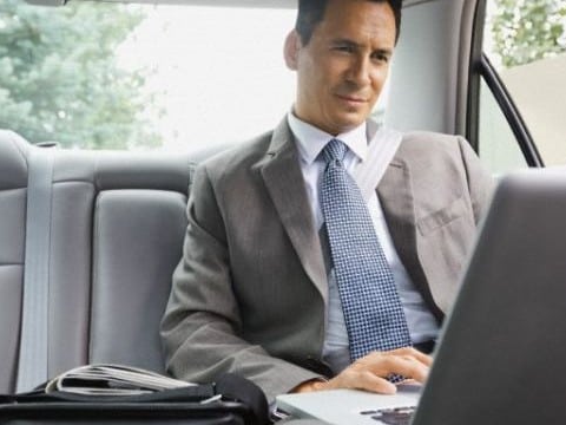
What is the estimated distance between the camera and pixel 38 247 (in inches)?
77.8

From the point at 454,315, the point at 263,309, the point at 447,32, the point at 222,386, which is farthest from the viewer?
the point at 447,32

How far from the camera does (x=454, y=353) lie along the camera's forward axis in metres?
0.58

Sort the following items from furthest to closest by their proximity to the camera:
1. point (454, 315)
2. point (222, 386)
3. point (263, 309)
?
point (263, 309) → point (222, 386) → point (454, 315)

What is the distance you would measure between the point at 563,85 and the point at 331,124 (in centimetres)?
69

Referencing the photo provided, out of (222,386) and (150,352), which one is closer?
(222,386)

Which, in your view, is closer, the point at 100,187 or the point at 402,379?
the point at 402,379

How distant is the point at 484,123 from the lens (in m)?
2.42

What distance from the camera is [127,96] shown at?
2605 mm

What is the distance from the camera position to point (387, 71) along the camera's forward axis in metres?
1.94

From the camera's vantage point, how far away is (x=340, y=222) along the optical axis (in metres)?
1.78

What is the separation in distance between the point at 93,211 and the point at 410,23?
95 centimetres

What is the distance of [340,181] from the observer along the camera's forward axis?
1.83 metres

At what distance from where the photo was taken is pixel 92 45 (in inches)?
101

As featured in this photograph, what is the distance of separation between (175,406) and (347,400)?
22cm

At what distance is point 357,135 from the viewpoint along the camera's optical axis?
193cm

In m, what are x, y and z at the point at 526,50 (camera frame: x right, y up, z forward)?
(0.59, 0.39, 2.27)

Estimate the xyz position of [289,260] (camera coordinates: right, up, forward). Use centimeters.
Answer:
(1, -9, 178)

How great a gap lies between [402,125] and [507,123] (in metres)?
0.26

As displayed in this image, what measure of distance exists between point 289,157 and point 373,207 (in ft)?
0.65

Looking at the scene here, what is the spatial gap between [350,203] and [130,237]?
1.69 feet

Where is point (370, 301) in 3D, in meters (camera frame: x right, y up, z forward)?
(0.16, -0.16, 1.73)
